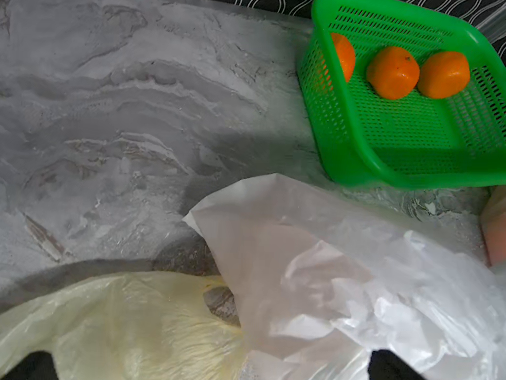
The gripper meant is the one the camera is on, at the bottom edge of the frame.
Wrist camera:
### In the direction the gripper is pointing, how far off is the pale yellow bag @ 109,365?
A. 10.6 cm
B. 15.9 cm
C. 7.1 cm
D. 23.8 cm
A.

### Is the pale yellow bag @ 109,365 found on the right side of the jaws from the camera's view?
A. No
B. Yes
A.

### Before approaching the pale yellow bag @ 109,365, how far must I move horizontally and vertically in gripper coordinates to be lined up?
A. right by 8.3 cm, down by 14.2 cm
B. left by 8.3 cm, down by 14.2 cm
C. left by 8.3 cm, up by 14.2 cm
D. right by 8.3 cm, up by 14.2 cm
B.

